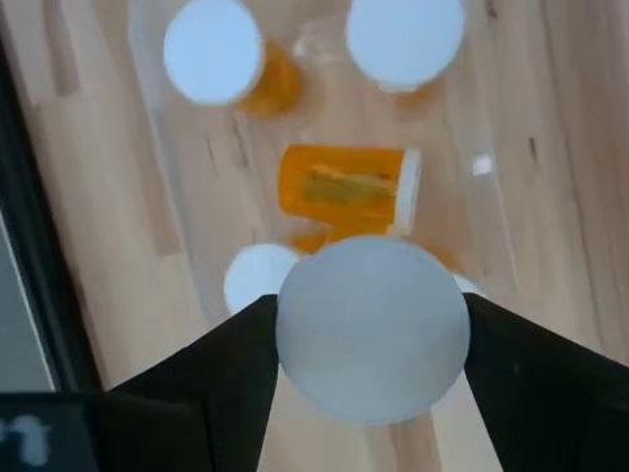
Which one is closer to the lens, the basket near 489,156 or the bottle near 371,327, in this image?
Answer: the bottle
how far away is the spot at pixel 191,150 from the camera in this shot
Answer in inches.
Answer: around 10.5 inches
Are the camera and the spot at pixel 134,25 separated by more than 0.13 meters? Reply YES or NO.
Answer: YES
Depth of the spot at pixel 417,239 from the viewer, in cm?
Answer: around 24.0 centimeters
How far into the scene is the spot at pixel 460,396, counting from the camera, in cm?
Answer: around 24.5 centimeters
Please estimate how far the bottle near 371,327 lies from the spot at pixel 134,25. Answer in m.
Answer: around 0.257 meters
